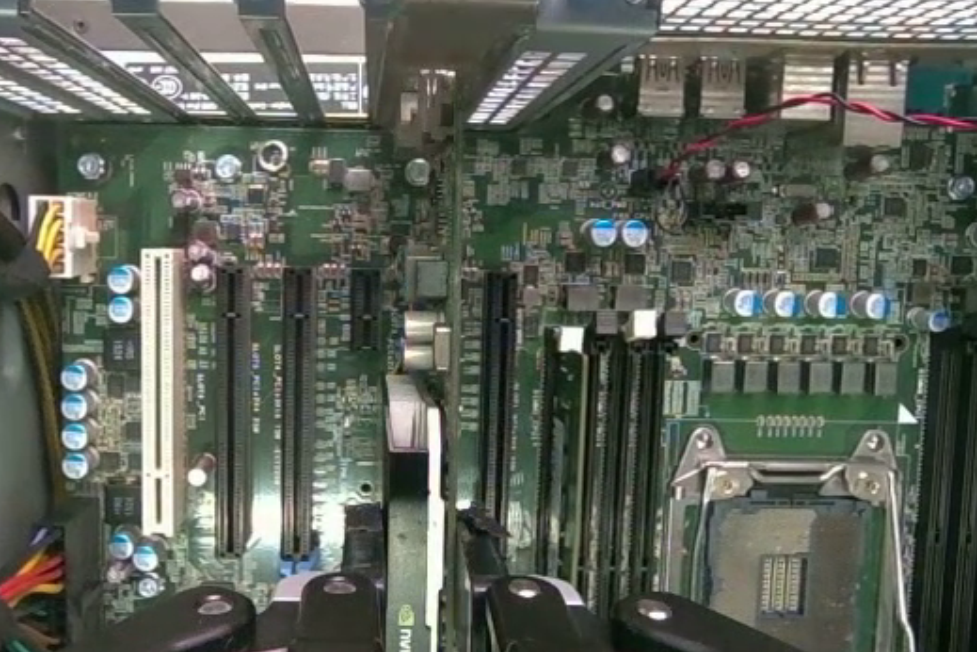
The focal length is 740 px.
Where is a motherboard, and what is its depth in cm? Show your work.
Pixel: (652, 366)
Opposite edges: (65, 431), (925, 411)
Size in the image = √((925 - 65)² + (431 - 411)²) = 860 px
True size ≈ 27.1 cm
Distance = focal length × true size / size in the image = 740 × 27.1 / 860 = 23.3 cm
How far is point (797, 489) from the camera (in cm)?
23.5
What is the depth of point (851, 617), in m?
0.238
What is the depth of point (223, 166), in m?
0.227
